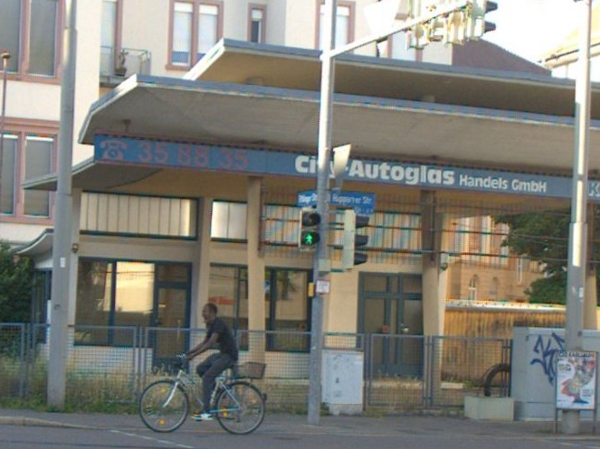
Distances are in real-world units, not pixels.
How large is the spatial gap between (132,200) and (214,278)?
4.51 meters

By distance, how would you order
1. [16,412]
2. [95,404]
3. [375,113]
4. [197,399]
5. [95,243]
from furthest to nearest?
1. [95,243]
2. [375,113]
3. [95,404]
4. [16,412]
5. [197,399]

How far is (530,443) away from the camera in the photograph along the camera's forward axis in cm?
2028

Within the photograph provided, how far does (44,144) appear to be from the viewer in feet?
139

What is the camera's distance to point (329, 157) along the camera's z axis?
22.4m

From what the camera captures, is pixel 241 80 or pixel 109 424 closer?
pixel 109 424

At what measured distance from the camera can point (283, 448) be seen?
17.4 m

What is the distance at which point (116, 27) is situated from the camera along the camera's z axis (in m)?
49.7

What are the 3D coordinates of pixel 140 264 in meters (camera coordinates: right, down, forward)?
(-4.20, 0.99, 38.33)

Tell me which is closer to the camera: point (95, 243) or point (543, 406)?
point (543, 406)

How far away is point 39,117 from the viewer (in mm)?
42060

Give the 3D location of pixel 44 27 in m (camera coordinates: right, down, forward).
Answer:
(-7.44, -5.48, 42.45)

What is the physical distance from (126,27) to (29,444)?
34674 mm

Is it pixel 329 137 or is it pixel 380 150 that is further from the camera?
pixel 380 150

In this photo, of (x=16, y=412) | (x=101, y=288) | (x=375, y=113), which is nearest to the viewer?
(x=16, y=412)

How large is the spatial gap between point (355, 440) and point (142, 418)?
3.99m

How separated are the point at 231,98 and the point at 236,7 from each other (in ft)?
94.8

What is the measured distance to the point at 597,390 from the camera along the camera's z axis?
25813mm

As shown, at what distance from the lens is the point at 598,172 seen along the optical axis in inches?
1088

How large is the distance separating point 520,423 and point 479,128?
4.86 m

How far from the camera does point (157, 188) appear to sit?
108 feet

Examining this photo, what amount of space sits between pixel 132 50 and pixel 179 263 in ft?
51.7

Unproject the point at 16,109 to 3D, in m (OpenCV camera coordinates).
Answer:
(-8.15, -3.17, 41.76)
